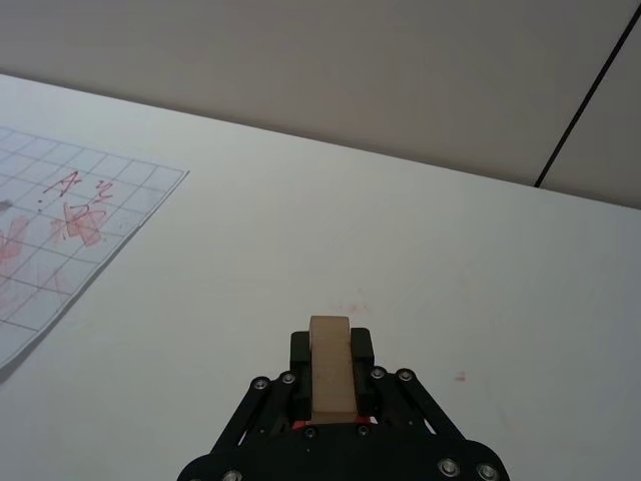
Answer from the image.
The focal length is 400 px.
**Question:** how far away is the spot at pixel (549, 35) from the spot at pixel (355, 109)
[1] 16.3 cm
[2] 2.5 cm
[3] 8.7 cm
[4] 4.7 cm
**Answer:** 1

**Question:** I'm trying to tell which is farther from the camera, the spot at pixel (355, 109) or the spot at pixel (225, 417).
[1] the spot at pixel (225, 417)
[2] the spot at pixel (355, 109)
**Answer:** 2

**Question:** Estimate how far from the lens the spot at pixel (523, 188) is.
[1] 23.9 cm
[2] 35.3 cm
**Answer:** 2

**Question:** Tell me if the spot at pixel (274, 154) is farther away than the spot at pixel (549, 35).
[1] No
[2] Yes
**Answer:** 2

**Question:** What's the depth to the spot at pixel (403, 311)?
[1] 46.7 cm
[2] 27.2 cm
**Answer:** 2

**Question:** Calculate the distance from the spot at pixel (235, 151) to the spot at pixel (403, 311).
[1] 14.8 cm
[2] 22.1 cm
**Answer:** 2

